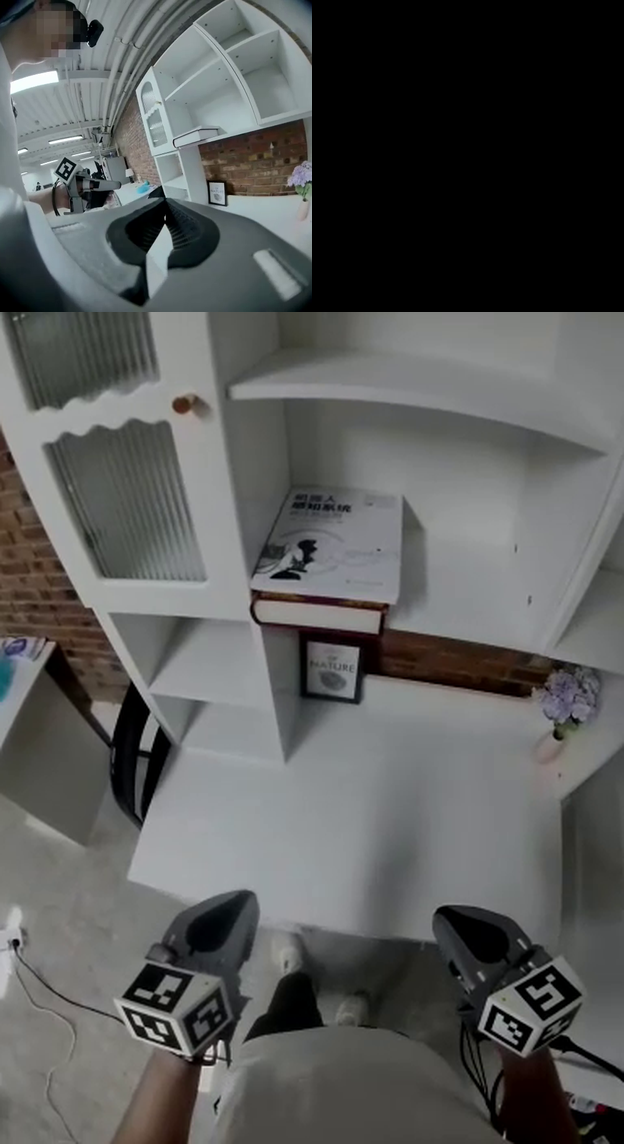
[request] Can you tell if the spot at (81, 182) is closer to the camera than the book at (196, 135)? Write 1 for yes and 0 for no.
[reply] 1
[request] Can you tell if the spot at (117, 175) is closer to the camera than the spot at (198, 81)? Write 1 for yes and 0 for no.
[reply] 0
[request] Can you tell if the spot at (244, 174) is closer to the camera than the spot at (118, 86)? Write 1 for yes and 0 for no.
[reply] 1
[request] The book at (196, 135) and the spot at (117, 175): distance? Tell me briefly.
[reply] Roughly 260.1 cm.
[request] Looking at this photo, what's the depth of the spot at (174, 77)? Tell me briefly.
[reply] Looks like 64.6 cm.
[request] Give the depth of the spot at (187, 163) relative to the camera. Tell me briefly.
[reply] About 57.0 cm from the camera.
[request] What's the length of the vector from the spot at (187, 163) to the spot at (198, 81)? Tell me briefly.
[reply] Best guess: 48.3 cm.
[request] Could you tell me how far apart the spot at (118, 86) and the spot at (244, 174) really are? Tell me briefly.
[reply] I'd say 197.6 cm.
